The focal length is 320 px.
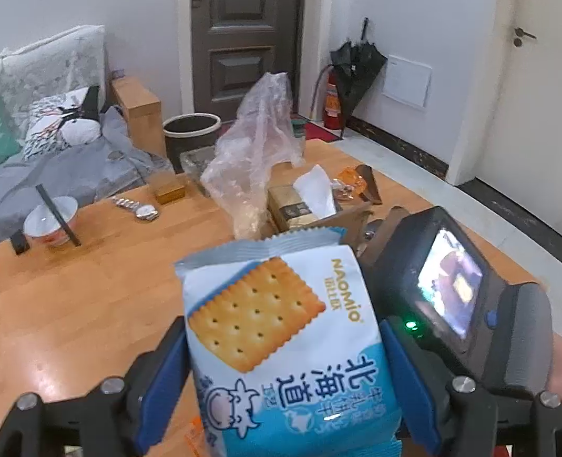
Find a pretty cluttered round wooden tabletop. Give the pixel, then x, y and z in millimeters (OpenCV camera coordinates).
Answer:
(79,311), at (-294, 118, 390)

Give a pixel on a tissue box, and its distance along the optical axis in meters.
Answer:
[295, 202], 0.503 meters

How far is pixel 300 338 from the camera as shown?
0.334ft

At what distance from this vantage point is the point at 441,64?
1503 mm

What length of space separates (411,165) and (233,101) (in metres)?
1.303

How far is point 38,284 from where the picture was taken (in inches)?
16.53

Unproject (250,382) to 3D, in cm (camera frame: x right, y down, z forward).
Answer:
(-1.0, 4.9, 9.5)

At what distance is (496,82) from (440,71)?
33.8 cm

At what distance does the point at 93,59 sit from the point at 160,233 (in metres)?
1.272

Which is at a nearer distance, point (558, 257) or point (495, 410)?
point (495, 410)

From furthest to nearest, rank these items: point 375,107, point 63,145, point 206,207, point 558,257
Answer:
point 375,107, point 558,257, point 63,145, point 206,207

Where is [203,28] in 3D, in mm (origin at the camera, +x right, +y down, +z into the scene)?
(-502, -1283, 1735)

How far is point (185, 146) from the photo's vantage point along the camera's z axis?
1.309 m

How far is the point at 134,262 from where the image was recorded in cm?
47.9

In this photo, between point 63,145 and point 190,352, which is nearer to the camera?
point 190,352

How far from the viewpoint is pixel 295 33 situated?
211.7 cm

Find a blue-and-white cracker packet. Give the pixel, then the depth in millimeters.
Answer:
(284, 353), 99 millimeters

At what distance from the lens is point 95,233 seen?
53.0cm

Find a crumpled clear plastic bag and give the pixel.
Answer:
(255,148)

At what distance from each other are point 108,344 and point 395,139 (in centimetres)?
204.3

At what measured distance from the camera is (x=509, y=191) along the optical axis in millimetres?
1604

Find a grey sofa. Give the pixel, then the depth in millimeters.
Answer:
(54, 69), 1110 millimeters
